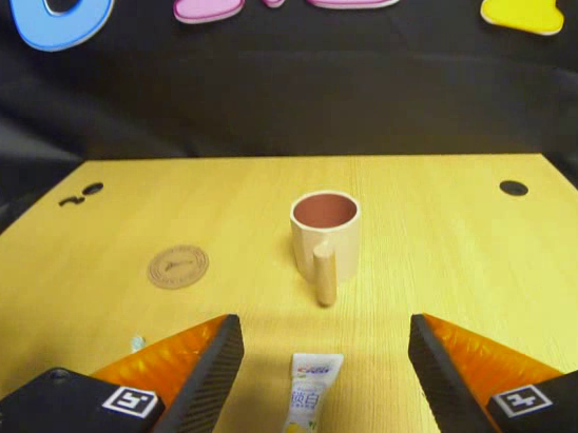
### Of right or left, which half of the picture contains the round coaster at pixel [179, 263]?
left

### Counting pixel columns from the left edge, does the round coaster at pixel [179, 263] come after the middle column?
no

